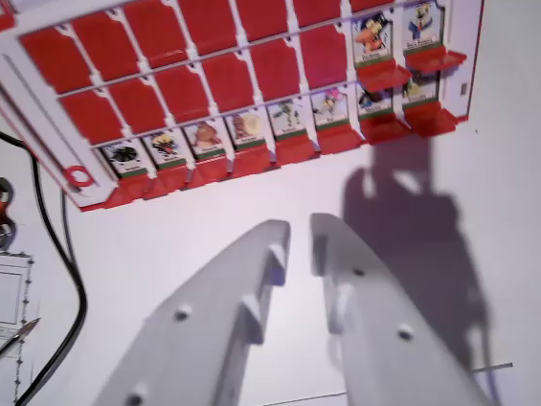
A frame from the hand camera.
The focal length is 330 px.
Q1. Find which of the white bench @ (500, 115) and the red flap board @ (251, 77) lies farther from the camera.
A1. The white bench.

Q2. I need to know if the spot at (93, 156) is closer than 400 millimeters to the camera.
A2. Yes.

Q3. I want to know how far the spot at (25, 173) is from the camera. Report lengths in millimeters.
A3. 287 millimeters.

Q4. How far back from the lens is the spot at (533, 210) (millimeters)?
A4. 238 millimeters.

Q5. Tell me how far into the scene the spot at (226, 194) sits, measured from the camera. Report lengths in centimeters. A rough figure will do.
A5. 27 centimeters.

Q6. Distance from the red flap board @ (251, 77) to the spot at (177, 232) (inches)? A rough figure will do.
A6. 5 inches.

